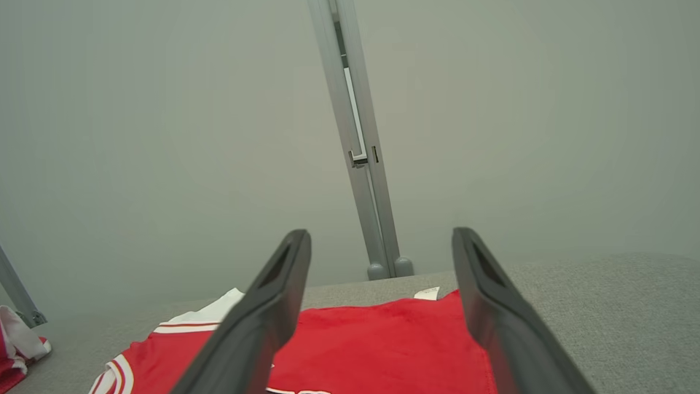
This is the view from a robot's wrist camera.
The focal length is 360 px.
Guess how far the spot at (248, 85) is from the lens.
~25.0 inches
Guess how far the spot at (620, 263) is from the lens.
~16.2 inches
Guess how far the spot at (117, 363) is from the lens.
~15.5 inches
Guess how far the spot at (290, 251) is from the lens.
~3.9 inches
Guess how far the spot at (128, 183) is from the lens.
~29.1 inches
